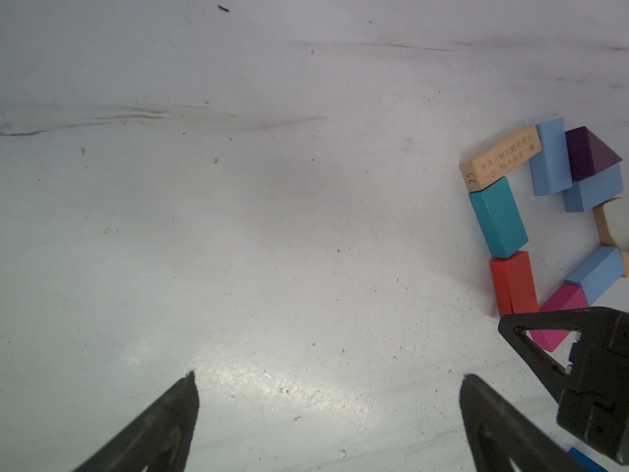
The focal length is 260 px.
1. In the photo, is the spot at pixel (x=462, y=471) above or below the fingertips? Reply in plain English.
In the photo, the spot at pixel (x=462, y=471) is below the fingertips.
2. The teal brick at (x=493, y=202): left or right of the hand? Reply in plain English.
Right, as far as I can tell.
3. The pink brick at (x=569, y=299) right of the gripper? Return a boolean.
True
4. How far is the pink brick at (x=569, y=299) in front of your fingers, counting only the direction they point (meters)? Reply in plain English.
0.132m forward.
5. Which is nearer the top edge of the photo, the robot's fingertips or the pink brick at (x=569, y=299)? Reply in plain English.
The pink brick at (x=569, y=299) is closer to the top edge than the robot's fingertips.
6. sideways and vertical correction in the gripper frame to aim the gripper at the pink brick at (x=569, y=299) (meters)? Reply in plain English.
It's 0.235m right and 0.072m down in the gripper's frame.
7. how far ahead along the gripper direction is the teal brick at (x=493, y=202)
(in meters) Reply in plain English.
0.144m from the fingertips.
